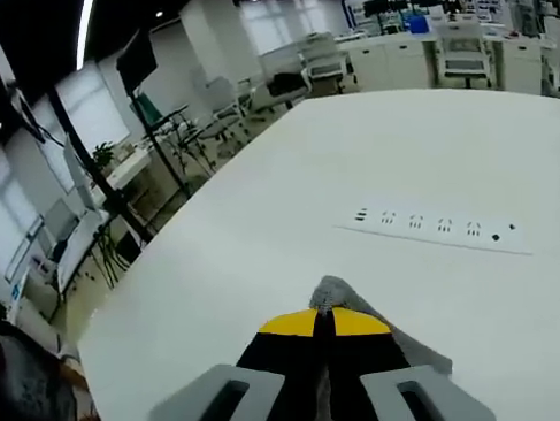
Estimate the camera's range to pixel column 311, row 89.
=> 2.19 m
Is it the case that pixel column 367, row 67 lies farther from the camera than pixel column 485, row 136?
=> Yes
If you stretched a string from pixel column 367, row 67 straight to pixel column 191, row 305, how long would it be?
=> 2.55 m
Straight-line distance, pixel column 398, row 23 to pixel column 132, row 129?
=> 5.63 m
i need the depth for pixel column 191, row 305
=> 0.37 m
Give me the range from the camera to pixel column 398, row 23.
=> 3.56 m
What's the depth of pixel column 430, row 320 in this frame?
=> 0.20 m
